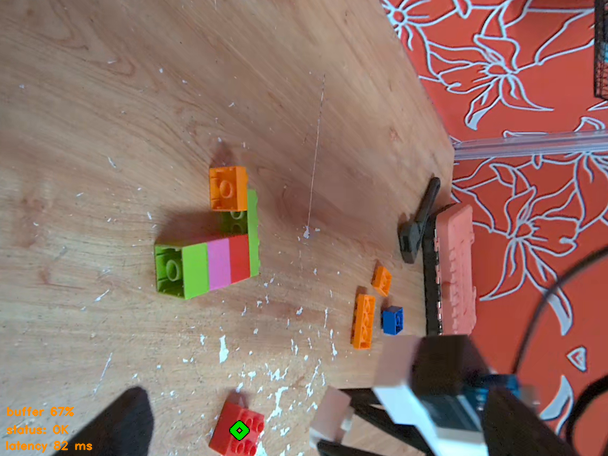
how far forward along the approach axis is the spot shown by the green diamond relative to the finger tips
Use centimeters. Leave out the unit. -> 11.3
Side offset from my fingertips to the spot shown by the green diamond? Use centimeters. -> left 5.9
